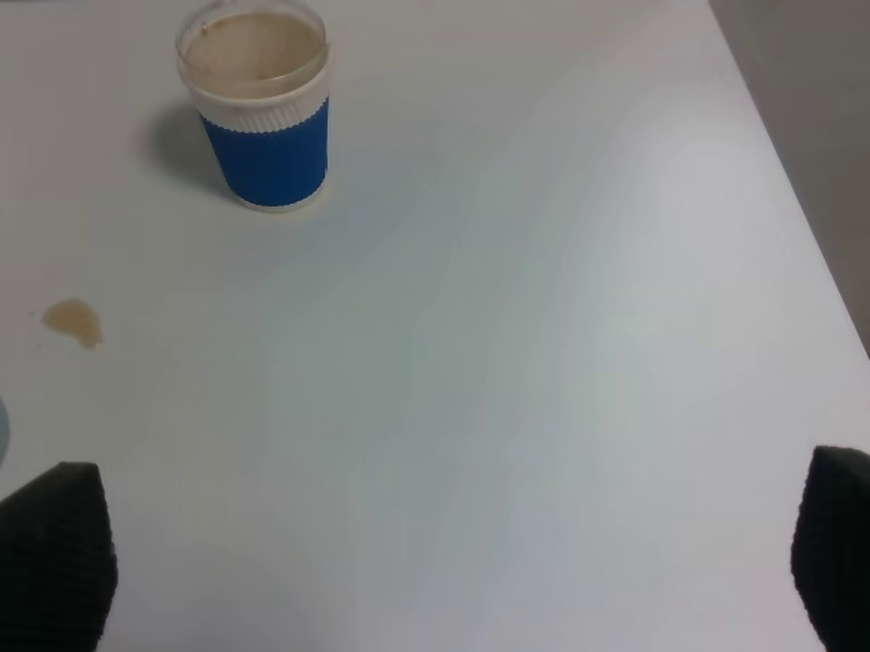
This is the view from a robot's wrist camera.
Test item: indicate whether the blue ribbed sleeve is located left or right of the gripper.
Answer:
left
Test item: indicate whether the small brown spill is located left or right of the gripper.
Answer:
left
How deep is the small brown spill relative to the fingertips, in the gripper's pointing direction? Report lengths in mm.
Answer:
282
How far forward along the gripper's pointing direction does the blue ribbed sleeve sit relative to the gripper's fingertips? Report lengths in mm.
Answer:
331
